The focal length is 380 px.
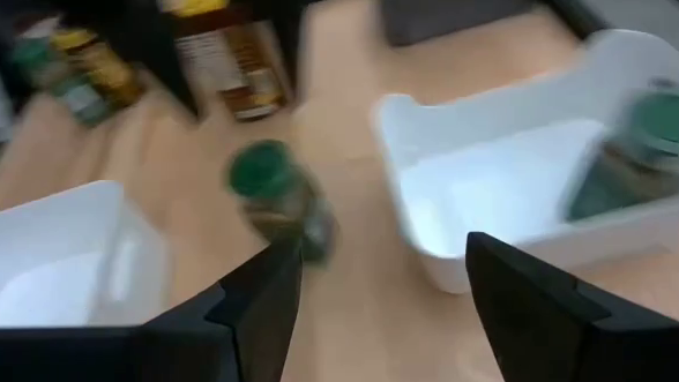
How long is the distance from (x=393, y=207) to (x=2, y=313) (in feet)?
1.22

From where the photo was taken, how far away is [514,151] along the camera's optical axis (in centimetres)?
31.7

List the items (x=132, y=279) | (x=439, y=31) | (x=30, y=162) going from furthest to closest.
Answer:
1. (x=30, y=162)
2. (x=439, y=31)
3. (x=132, y=279)

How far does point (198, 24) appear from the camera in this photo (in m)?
0.33

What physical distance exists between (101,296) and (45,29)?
0.39 metres

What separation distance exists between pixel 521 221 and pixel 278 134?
25.3cm

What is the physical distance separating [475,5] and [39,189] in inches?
21.34

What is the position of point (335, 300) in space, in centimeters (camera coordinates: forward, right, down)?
(28.4, -0.3, 8.3)

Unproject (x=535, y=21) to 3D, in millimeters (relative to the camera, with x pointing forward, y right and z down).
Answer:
(414, 222, -193)

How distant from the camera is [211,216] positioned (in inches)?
14.27

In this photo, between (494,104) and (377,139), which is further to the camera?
(377,139)

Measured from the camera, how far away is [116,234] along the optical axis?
27.0 centimetres

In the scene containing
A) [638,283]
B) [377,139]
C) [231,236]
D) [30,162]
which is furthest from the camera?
[30,162]

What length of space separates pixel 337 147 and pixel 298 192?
0.472ft

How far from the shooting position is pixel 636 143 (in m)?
0.18

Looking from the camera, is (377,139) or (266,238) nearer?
(266,238)

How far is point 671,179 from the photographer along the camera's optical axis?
0.17 meters

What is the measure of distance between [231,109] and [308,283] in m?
0.22

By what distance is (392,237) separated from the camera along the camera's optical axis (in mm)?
303

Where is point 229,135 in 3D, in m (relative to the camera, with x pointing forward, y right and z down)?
(0.424, -0.124, -0.063)

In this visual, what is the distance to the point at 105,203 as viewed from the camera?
12.30 inches

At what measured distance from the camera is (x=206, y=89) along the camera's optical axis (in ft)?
1.59
